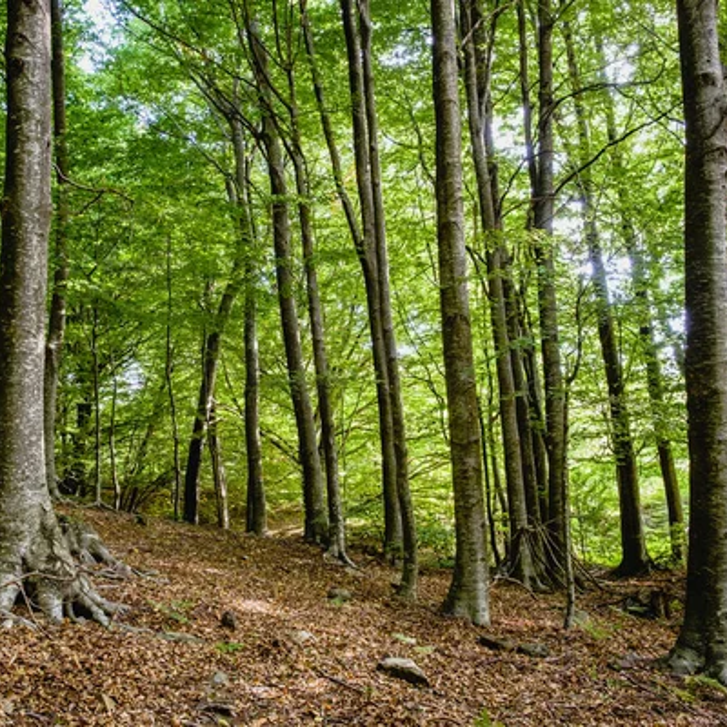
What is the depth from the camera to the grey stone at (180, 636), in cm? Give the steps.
Edges: (157, 634), (202, 640)
Physical span across the view: about 34.4 cm
Span in pixels = sqrt((202 - 157)^2 + (640 - 634)^2) = 45 px
Focal length: about 610 px
Distance from the camera = focal length * physical span / span in pixels = 610 * 34.4 / 45 = 466.3 cm
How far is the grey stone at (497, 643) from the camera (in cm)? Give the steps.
Edges: (478, 640), (516, 647)
Physical span across the view: about 38.6 cm
Span in pixels = sqrt((516 - 478)^2 + (647 - 640)^2) = 39 px
Distance from the camera = focal length * physical span / span in pixels = 610 * 38.6 / 39 = 603.7 cm
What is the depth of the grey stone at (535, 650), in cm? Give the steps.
Edges: (516, 648), (550, 651)
Physical span across the view: about 33.7 cm
Span in pixels = sqrt((550 - 516)^2 + (651 - 648)^2) = 34 px
Distance from the camera = focal length * physical span / span in pixels = 610 * 33.7 / 34 = 604.6 cm
